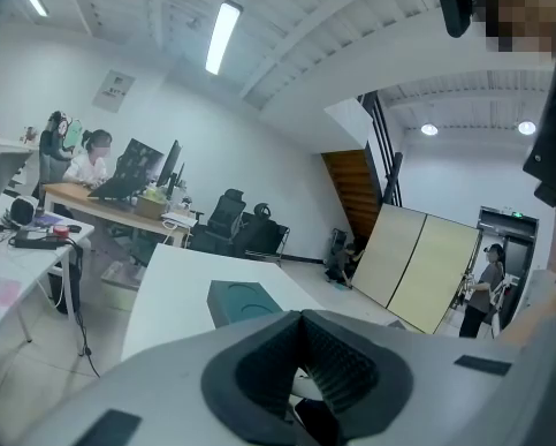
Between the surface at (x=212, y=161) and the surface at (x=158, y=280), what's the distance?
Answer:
About 3.53 meters
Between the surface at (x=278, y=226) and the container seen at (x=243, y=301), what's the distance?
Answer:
About 3.58 meters
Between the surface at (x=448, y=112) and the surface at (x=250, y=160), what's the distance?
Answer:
About 7.61 meters
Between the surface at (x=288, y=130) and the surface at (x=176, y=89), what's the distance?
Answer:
About 2.57 meters
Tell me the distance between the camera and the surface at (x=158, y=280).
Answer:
About 0.54 meters
